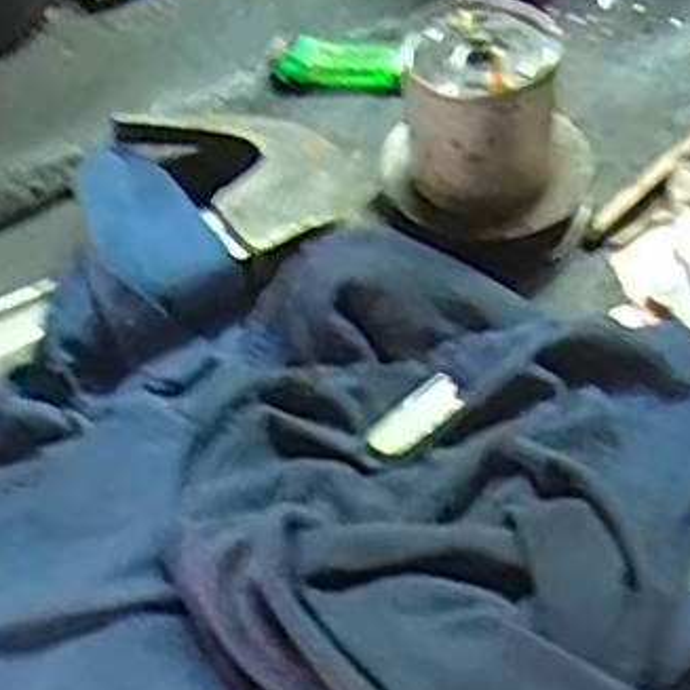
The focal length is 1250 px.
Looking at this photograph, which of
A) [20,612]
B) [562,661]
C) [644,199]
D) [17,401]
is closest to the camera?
[562,661]

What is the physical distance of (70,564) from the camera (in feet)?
1.19

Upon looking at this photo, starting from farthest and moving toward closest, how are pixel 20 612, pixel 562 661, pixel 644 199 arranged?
1. pixel 644 199
2. pixel 20 612
3. pixel 562 661

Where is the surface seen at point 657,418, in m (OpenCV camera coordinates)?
(0.096, 0.022, 0.385)

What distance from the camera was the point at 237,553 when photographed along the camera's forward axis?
1.086 ft

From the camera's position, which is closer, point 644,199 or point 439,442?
point 439,442

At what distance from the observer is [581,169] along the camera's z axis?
17.30 inches

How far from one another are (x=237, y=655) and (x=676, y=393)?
15.5cm

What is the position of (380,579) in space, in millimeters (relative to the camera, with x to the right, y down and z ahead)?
(9, 60, 330)

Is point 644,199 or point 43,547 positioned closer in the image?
point 43,547

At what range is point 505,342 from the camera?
391mm

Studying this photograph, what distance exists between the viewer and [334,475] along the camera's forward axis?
0.37 meters

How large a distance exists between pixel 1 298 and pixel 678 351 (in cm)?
22.9

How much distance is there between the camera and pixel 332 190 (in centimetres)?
42.9

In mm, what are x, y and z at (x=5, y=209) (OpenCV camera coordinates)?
(-133, -53, 491)

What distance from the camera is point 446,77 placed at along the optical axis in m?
0.39

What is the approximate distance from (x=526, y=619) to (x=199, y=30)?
12.73 inches

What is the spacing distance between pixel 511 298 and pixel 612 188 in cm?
7.2

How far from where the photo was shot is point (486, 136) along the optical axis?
394 millimetres

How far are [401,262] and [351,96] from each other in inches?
5.10

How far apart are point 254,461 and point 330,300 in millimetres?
60

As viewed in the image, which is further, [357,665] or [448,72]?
[448,72]

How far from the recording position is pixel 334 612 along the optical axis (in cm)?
32.3
